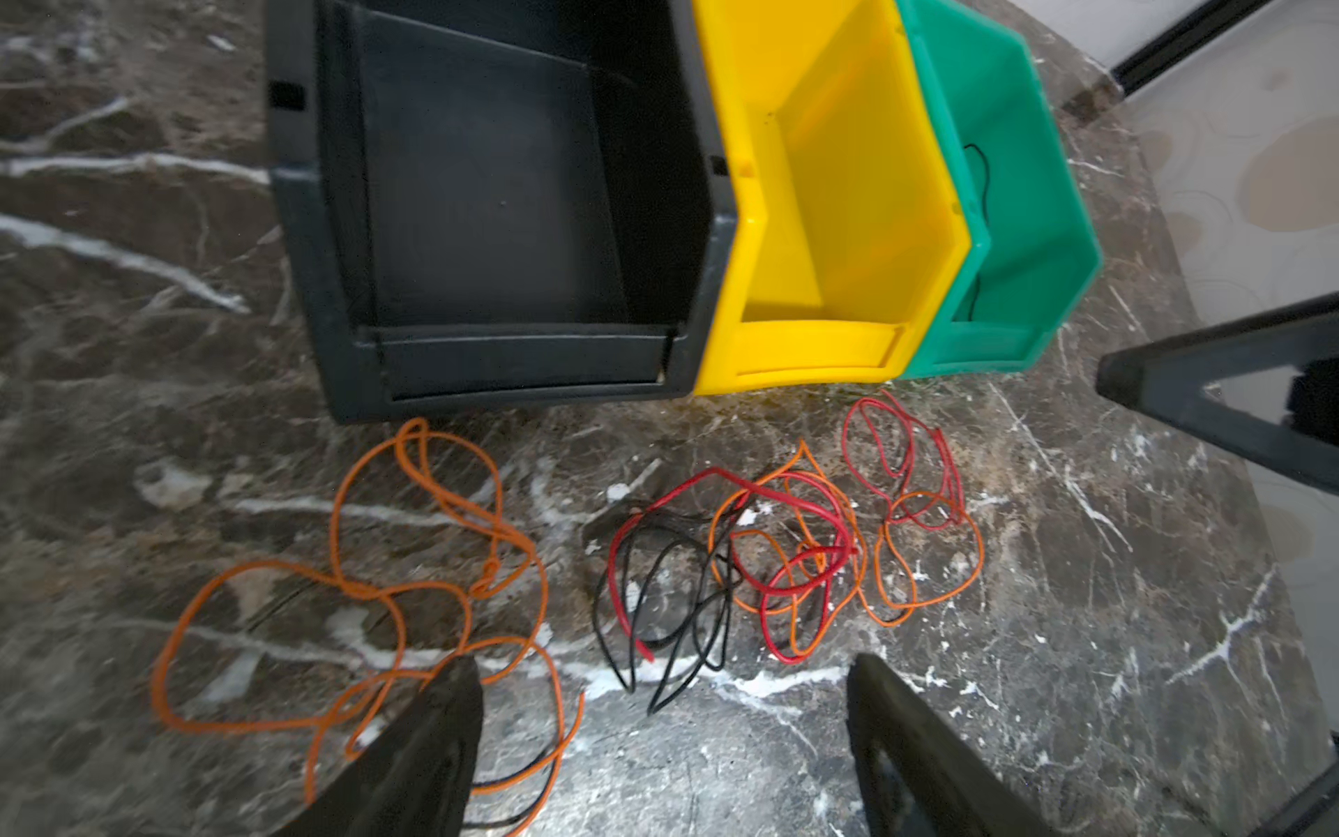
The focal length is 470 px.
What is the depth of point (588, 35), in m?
0.22
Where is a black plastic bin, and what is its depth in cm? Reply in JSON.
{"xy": [499, 176], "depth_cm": 20.0}
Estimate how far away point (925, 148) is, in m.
0.21
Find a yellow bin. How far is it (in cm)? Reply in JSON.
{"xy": [853, 239], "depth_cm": 24.4}
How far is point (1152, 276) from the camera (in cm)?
47.9
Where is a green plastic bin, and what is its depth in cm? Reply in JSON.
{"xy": [1034, 263], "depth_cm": 27.6}
